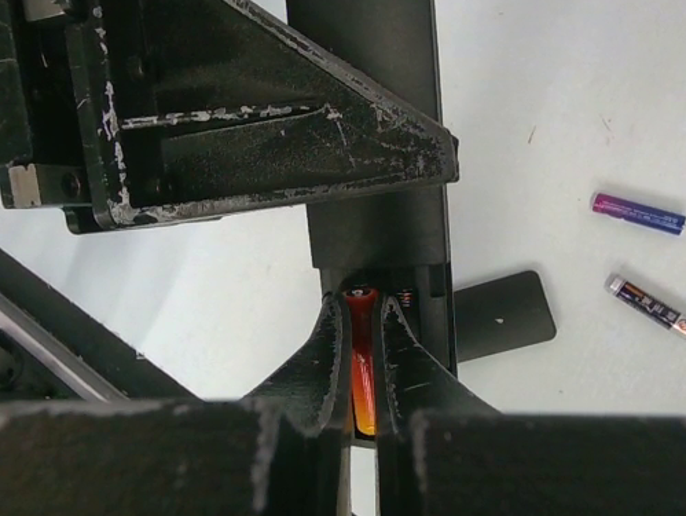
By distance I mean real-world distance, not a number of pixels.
What's the distance between the spot at pixel (483, 328) and the spot at pixel (551, 406)?
approx. 52 millimetres
How much distance separates the camera from the spot at pixel (198, 209)?
approx. 135 millimetres
Depth-wise, how much farther is the spot at pixel (483, 328) than the spot at pixel (220, 4)?
approx. 155 millimetres
How far apart are the spot at pixel (666, 246) and the spot at pixel (198, 209) in real space, point to point?
approx. 235 millimetres
Need depth of the spot at pixel (3, 453) from the camera.
approx. 34 millimetres
What's the depth of the spot at pixel (551, 406) in this frame?
approx. 272 millimetres
What's the range from the camera to the spot at pixel (666, 246)?
approx. 261 millimetres
